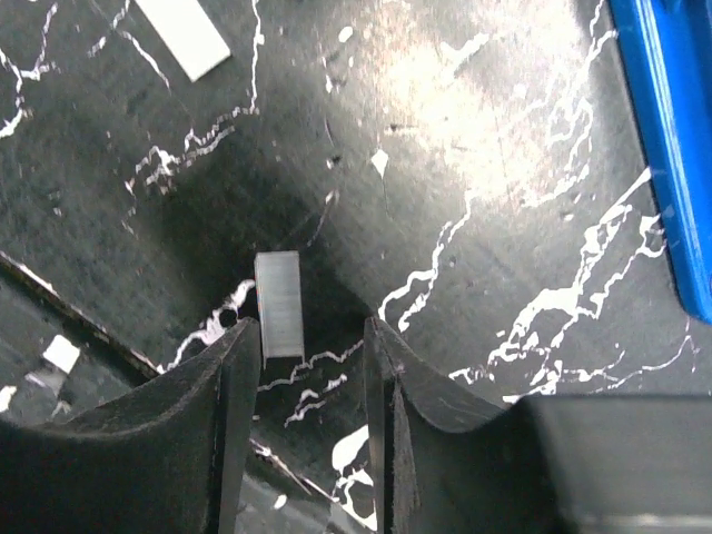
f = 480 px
Q: What's the spatial distance between pixel [344, 193] and pixel [63, 127]? Use cm. No need to be exact.
A: About 8 cm.
Q: Which of pixel [112, 267] and pixel [673, 368] is at the greater distance from the camera?
A: Pixel [673, 368].
Q: In this picture, how far from the camera is pixel [296, 206]? Use cm. No need to be exact.
A: About 14 cm.
Q: Is pixel [63, 127] in excess of 30 cm from the lens? (yes/no)
A: No.
Q: How much is the distance from pixel [112, 267] to pixel [296, 206]? Use cm. No need to be exact.
A: About 6 cm.
Q: How far do you reckon pixel [673, 368] is from pixel [191, 319]? Use cm. No need to be exact.
A: About 16 cm.
Q: Please verify whether the lens is less than 8.6 cm from pixel [651, 226]. (yes/no)
A: No.
Q: How far from the camera would you say pixel [191, 319] is? Use cm. No need to be exact.
A: About 15 cm.
